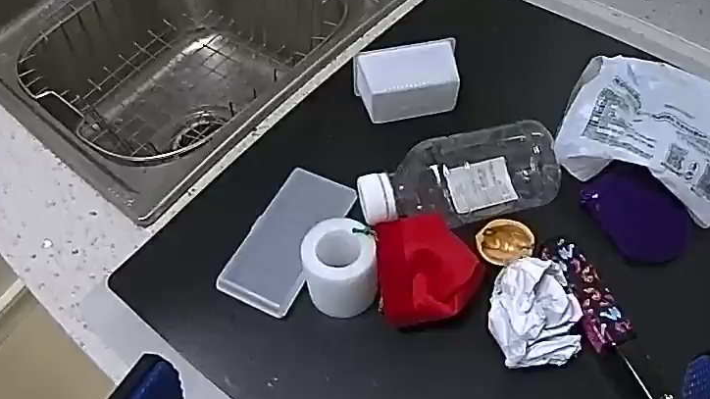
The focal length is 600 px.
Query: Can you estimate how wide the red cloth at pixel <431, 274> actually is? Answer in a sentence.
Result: It measures about 0.058m.
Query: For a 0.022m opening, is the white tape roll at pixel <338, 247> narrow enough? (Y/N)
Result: N.
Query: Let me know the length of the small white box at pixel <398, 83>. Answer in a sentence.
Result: It comes to about 0.078m.
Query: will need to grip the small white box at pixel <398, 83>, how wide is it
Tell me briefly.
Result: roughly 0.054m
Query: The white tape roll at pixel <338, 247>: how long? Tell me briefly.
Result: Around 0.059m, longest side.
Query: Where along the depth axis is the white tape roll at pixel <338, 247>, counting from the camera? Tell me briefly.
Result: About 0.349m from the camera.
